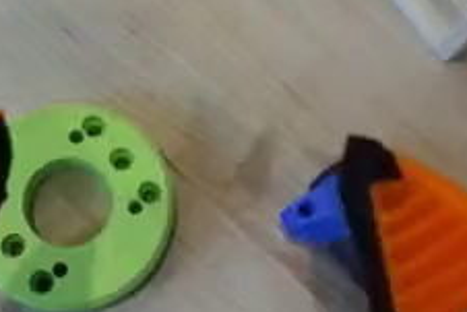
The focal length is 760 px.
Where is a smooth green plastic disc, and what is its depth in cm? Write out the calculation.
Location: (60, 279)
Endpoints: (64, 310), (104, 107)
Span in pixels = √((104 − 64)² + (310 − 107)²) = 207 px
Real span ≈ 8.7 cm
Depth = focal length × real span ÷ span in pixels = 760 × 8.7 ÷ 207 = 31.9 cm
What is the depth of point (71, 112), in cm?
32.9
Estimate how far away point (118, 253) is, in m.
0.310
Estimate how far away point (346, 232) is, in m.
0.302
